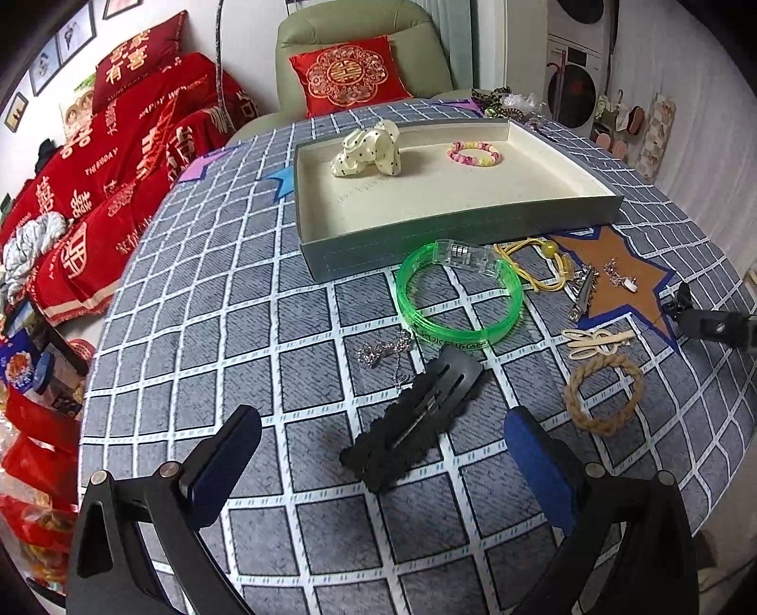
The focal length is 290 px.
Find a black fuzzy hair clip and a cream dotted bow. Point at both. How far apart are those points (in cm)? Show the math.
Black fuzzy hair clip: pixel (416, 416), depth ≈ 13.2 cm
Cream dotted bow: pixel (369, 149), depth ≈ 23.9 cm
Offset across the image ≈ 20.9 cm
Depth offset = 23.9 - 13.2 = 10.7 cm
Total distance = √(offset across the image² + depth offset²) = √(20.9² + 10.7²) = 23.5 cm
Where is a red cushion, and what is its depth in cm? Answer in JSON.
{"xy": [347, 75], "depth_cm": 79.6}
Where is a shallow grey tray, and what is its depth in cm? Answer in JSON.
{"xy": [424, 237], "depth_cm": 18.1}
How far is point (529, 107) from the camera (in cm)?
38.3
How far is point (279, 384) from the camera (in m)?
0.15
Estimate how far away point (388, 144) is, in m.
0.24
